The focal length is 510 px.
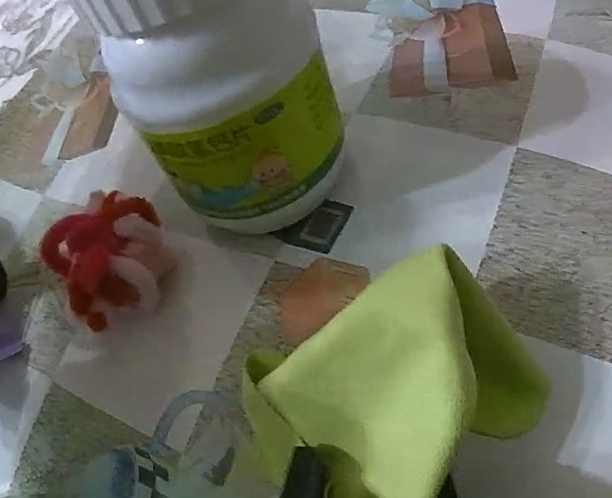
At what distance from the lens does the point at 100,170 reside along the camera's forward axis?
212mm

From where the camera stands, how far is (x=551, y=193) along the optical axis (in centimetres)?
15.5

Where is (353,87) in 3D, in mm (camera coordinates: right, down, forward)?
(18, -66, 200)

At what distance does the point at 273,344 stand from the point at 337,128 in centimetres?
6.9

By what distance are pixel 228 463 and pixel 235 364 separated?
30mm

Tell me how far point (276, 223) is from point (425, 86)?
3.29 inches

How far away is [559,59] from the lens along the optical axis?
18.5cm

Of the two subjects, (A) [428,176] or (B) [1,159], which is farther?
(B) [1,159]

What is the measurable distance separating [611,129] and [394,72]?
0.088 meters

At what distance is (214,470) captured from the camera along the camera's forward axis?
13.6cm

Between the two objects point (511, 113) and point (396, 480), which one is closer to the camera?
point (396, 480)

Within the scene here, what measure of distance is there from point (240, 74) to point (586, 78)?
0.143 meters

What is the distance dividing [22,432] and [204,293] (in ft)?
0.285

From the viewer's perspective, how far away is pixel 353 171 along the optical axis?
0.582 feet

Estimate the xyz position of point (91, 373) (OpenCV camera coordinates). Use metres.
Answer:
(-0.075, 0.040, 0.162)

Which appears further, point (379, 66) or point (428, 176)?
point (379, 66)

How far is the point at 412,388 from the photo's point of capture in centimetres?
9.9

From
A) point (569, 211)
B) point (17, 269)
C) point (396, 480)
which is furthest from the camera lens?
point (17, 269)

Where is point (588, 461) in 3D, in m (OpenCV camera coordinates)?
(0.074, 0.055, 0.112)

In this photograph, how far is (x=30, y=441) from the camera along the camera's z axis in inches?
6.10

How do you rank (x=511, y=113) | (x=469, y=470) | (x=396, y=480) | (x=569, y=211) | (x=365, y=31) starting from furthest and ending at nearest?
(x=365, y=31)
(x=511, y=113)
(x=569, y=211)
(x=469, y=470)
(x=396, y=480)

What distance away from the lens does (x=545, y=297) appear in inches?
5.42

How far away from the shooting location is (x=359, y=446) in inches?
4.07
